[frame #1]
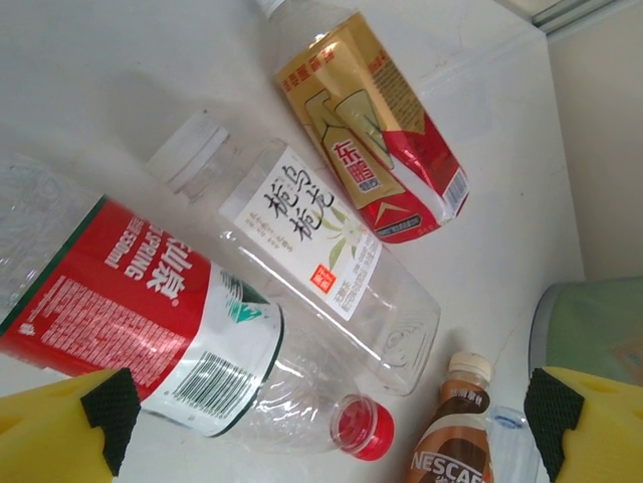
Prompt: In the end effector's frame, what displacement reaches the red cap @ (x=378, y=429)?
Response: Right by 29 millimetres, then down by 114 millimetres, then forward by 80 millimetres

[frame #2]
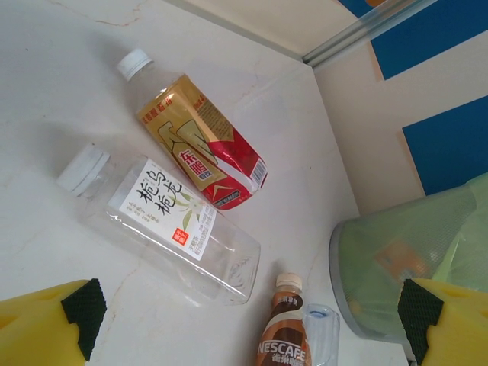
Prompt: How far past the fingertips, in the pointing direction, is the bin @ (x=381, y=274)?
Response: 283 millimetres

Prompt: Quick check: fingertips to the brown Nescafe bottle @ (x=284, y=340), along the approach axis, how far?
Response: 138 millimetres

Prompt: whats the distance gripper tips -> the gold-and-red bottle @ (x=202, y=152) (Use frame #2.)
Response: 214 millimetres

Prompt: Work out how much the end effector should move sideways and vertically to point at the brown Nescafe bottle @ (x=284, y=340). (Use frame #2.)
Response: Right by 38 millimetres, then down by 209 millimetres

